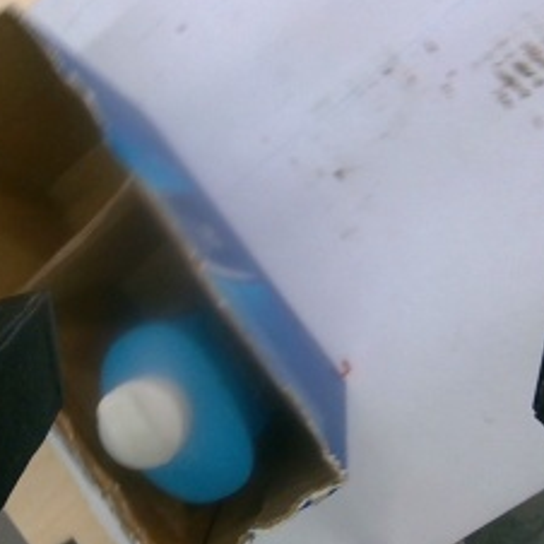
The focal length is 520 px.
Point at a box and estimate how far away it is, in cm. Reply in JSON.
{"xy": [42, 196], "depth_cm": 38.6}
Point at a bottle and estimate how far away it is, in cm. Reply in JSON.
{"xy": [181, 408], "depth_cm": 19.3}
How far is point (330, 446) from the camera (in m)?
0.22
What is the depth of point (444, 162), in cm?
35.4
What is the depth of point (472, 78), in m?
0.35
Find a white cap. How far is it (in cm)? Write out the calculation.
Location: (145, 408)
Endpoints: (99, 423), (188, 423)
Size in the image = 188 - 99 = 89 px
True size: about 3.2 cm
Depth = focal length * true size / size in the image = 520 * 3.2 / 89 = 18.7 cm
